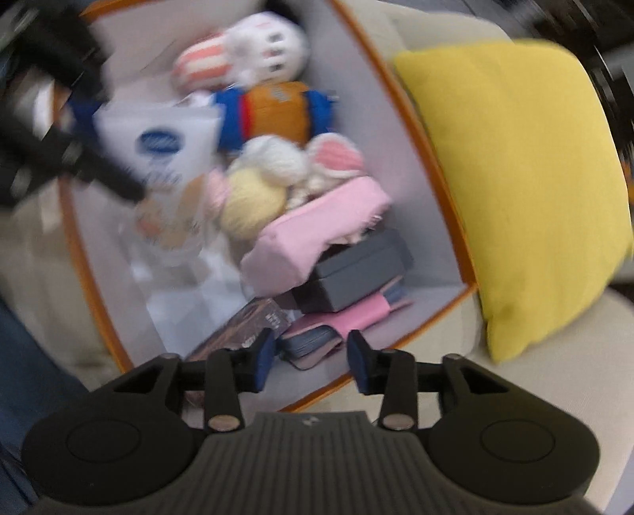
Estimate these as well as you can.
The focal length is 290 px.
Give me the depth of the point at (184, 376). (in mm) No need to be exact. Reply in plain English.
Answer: The depth is 81 millimetres.
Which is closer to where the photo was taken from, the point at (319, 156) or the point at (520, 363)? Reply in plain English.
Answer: The point at (319, 156), I think.
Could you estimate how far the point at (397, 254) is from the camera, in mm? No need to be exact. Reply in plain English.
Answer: It's 211 millimetres away.
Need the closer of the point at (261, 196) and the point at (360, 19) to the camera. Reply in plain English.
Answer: Going with the point at (261, 196).
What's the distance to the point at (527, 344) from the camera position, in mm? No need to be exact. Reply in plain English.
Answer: About 316 millimetres from the camera.
